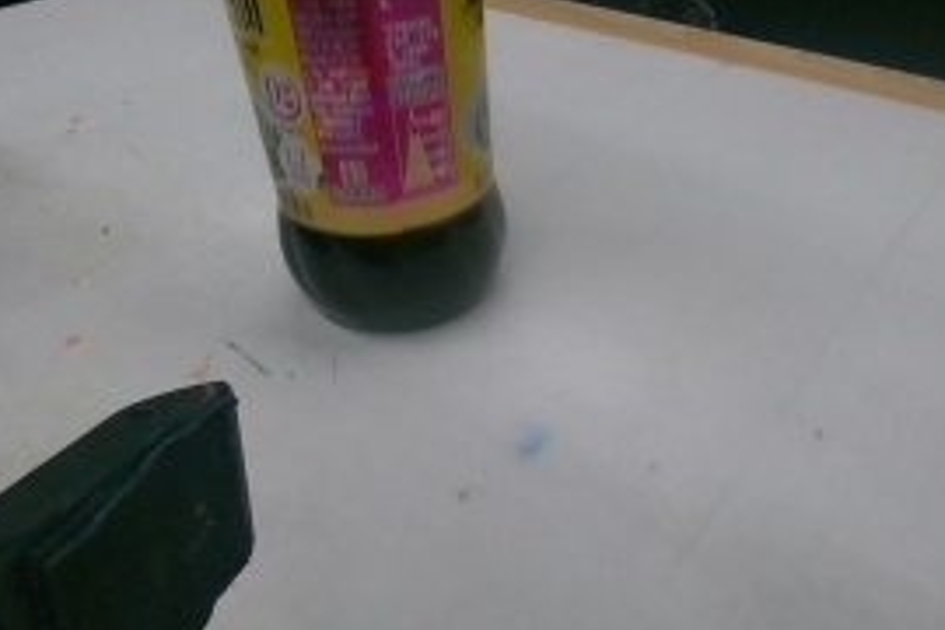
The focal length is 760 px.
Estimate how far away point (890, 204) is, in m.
0.281
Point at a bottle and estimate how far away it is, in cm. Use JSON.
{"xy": [358, 33], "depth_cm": 16.3}
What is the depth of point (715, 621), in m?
0.155
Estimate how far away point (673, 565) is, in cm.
16.4
